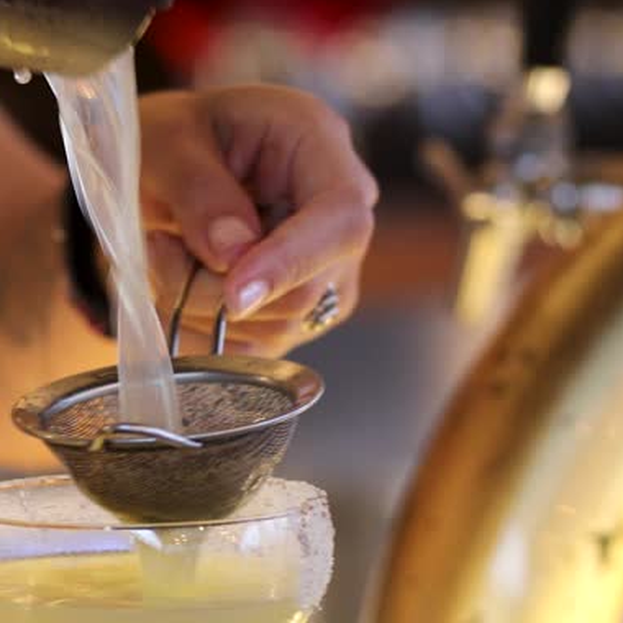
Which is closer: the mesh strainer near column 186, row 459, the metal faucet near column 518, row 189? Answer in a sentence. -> Measured from the camera, the closer of the mesh strainer near column 186, row 459 and the metal faucet near column 518, row 189 is the mesh strainer.
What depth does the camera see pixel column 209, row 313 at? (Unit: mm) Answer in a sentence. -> The z-distance from the camera to pixel column 209, row 313 is 711 mm.
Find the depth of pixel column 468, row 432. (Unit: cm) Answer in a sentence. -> The distance from the camera to pixel column 468, row 432 is 69.9 cm.
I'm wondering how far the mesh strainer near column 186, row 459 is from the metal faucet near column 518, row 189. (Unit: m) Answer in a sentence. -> The vector from the metal faucet near column 518, row 189 to the mesh strainer near column 186, row 459 has a length of 0.255 m.
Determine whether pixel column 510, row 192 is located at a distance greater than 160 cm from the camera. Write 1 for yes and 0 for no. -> 0
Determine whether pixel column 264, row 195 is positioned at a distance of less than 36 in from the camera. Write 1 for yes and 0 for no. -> 1
